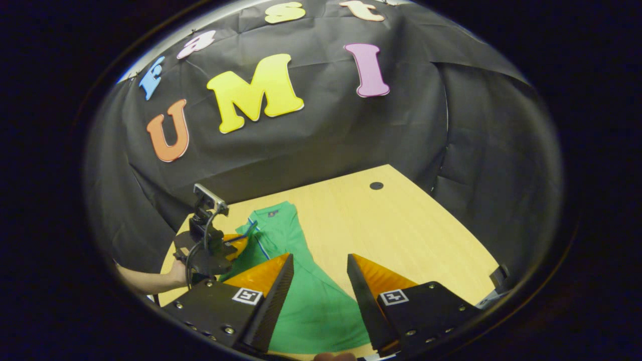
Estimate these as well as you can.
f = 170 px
Seen from the camera, the shirt at (311, 301) lies at a depth of 251 mm.
Along the camera's viewing axis, the spot at pixel (265, 259) is 380 mm out.
The spot at pixel (366, 245) sits 370 mm from the camera.
Measured from the camera, the farther of the spot at pixel (299, 179) and the spot at pixel (301, 279) is the spot at pixel (299, 179).
